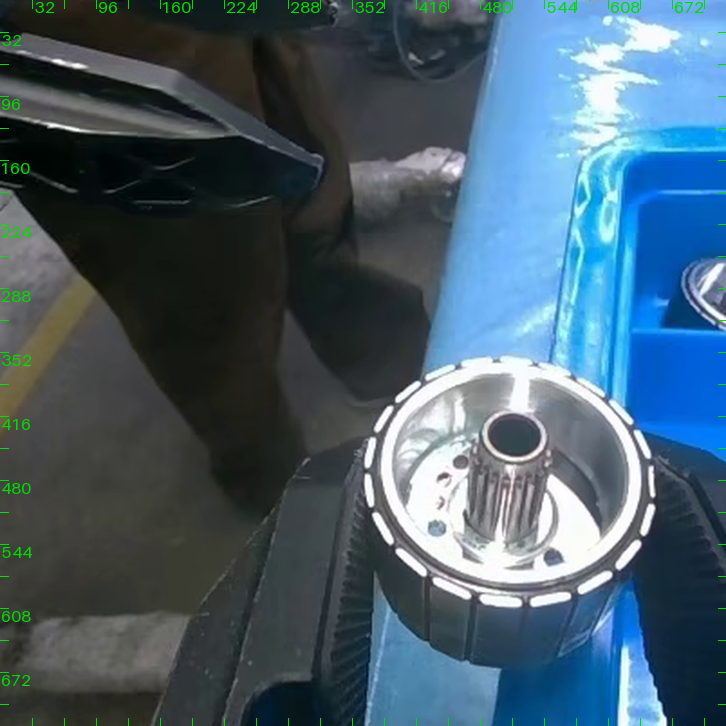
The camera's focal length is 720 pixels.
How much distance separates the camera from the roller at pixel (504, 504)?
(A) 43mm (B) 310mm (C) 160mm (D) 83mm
D
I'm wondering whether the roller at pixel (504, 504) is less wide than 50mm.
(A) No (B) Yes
B
